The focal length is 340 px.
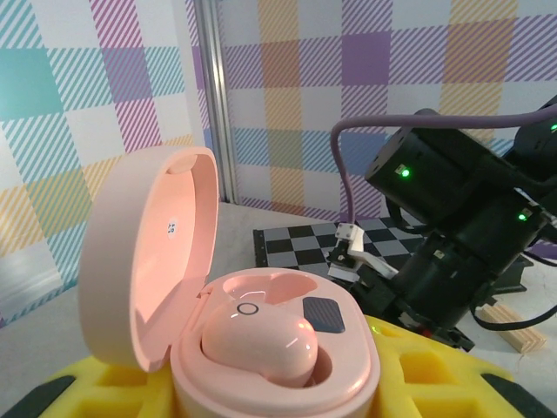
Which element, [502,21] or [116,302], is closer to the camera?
[116,302]

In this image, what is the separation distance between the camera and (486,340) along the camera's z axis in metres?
0.378

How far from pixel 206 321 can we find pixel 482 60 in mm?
627

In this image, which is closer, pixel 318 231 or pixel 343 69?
pixel 318 231

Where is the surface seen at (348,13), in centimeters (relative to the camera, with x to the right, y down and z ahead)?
(13.3, -34.7, 59.9)

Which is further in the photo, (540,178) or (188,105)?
(188,105)

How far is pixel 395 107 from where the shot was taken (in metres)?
0.617

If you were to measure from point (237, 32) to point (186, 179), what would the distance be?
73.4 centimetres

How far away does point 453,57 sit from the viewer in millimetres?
543

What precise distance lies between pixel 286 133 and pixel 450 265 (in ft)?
1.825

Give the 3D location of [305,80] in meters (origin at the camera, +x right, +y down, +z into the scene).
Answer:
(0.065, -0.260, 0.684)

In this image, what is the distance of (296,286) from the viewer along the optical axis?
0.096 metres

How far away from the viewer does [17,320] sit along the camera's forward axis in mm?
466

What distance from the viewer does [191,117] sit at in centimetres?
75.1

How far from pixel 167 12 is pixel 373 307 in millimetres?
668

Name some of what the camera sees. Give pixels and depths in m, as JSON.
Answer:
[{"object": "seated earbud", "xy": [258, 342], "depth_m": 0.058}, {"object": "open charging case", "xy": [148, 261], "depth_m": 0.074}]

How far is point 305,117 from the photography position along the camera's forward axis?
0.715m

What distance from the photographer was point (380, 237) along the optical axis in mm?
528
